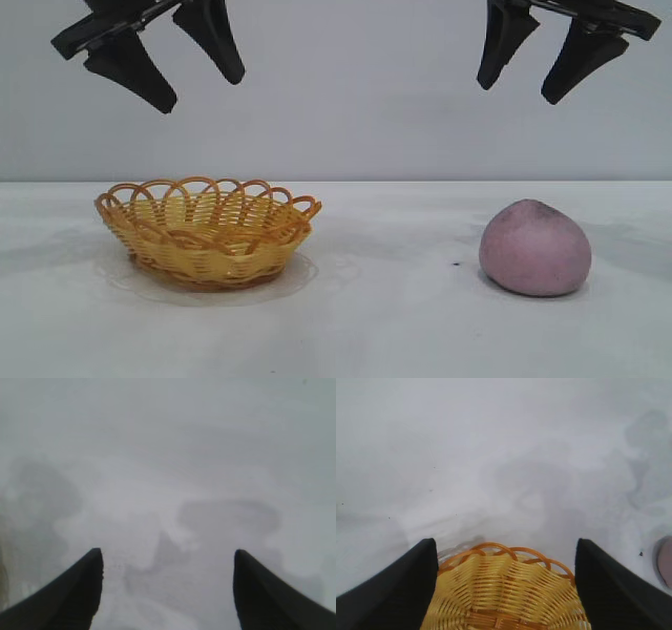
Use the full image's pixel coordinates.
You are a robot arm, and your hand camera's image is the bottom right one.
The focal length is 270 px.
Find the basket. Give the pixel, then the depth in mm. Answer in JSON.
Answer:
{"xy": [503, 548], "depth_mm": 240}

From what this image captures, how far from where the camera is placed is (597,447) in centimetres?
34.0

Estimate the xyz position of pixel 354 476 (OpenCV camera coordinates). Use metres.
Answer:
(-0.131, -0.018, 0.234)

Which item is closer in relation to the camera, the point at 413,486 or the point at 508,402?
the point at 413,486

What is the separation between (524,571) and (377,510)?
0.136 m

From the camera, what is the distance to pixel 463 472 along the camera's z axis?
270 mm

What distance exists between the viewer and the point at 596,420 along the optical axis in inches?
13.76

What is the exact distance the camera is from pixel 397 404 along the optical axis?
10.32 inches

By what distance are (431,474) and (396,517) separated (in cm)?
5.1

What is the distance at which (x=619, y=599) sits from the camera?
8.4 centimetres

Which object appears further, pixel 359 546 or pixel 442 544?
pixel 442 544

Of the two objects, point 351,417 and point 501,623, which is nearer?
point 501,623

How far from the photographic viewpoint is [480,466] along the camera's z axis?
27.8 cm

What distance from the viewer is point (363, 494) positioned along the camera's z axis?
0.233 meters

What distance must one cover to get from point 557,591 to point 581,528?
9.1 centimetres

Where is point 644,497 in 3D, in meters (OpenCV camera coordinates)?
(0.172, 0.001, 0.342)

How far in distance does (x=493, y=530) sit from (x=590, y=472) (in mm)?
143

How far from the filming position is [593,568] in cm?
10.5
